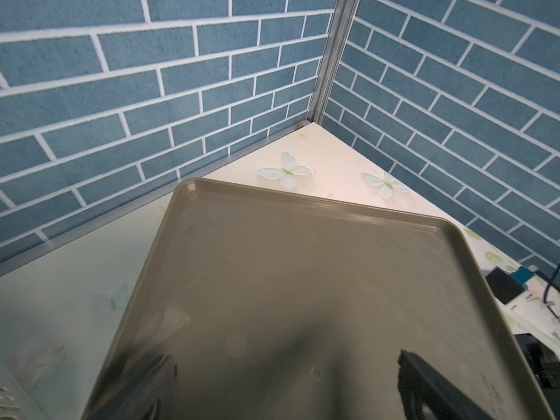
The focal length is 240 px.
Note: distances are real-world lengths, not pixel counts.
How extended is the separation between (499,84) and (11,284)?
0.775 metres

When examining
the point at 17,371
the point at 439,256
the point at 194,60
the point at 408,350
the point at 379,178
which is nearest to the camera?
the point at 408,350

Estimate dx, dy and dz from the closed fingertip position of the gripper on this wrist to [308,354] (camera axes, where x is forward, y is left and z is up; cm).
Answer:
(1.8, -1.1, -0.9)

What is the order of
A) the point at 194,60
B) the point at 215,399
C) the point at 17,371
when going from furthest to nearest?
the point at 194,60 → the point at 17,371 → the point at 215,399

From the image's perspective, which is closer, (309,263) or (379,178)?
(309,263)

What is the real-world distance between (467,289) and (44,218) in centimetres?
47.5

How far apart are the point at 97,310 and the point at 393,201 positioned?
0.522m

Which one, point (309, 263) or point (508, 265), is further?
point (508, 265)

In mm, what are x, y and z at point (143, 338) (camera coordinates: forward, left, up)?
(105, 62, -55)

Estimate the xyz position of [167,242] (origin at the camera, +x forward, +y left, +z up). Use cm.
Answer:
(13.2, 6.3, -1.8)

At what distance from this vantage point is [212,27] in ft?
1.138

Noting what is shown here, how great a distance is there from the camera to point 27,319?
0.270 metres

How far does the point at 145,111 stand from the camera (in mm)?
345

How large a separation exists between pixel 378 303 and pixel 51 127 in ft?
1.228

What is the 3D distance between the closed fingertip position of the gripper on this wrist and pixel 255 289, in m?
0.039

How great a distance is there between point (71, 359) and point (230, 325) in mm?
267

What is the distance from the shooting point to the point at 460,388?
109 millimetres

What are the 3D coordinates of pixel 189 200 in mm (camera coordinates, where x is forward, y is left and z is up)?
(154, 58, 5)

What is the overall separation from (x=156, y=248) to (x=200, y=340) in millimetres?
51

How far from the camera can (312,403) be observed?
9.9cm

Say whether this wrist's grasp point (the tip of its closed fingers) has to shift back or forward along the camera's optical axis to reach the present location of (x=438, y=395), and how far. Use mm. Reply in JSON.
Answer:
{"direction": "back", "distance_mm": 27}

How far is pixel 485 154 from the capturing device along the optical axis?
18.21 inches

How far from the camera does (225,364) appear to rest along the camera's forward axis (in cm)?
10.3

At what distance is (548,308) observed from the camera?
402mm

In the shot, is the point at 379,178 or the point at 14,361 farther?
the point at 379,178

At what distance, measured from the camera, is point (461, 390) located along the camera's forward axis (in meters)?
0.108

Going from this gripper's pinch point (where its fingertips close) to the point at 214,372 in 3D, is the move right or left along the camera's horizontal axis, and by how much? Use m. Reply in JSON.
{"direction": "left", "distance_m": 0.031}
